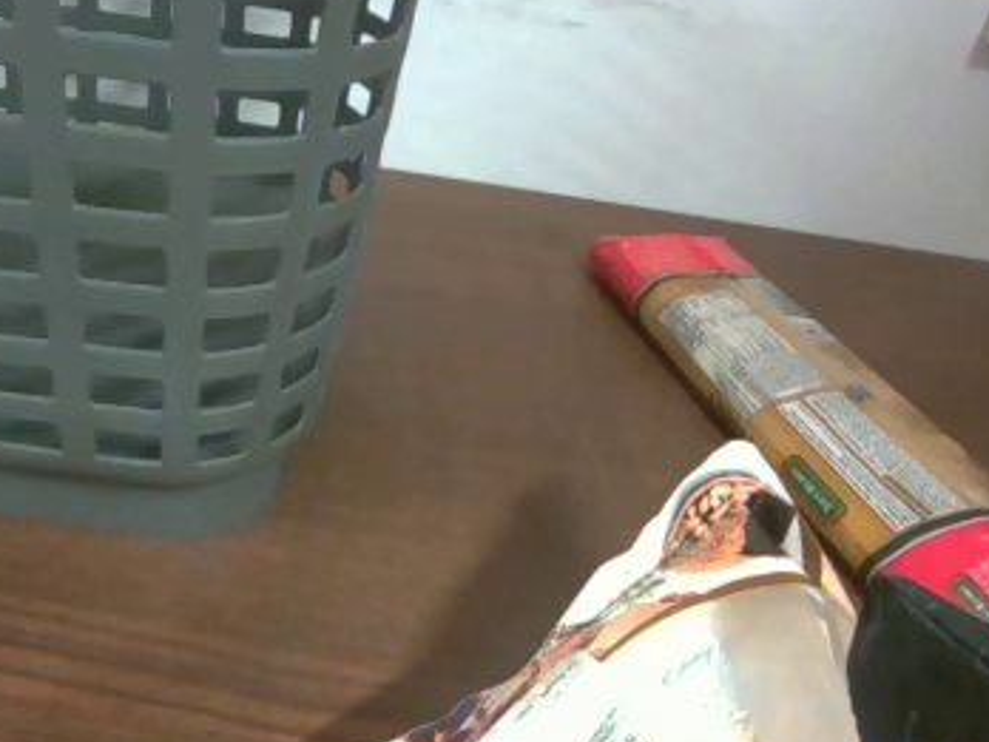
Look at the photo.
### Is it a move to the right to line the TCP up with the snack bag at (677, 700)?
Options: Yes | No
Yes

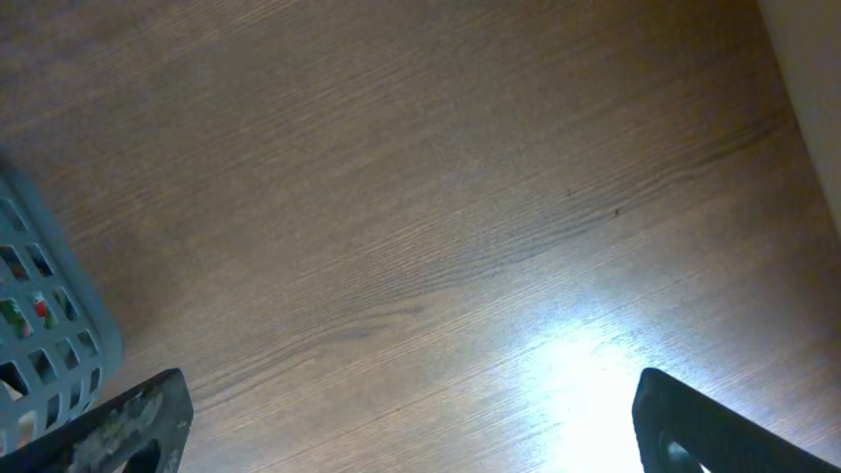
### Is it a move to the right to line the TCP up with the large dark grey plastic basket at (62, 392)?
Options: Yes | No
No

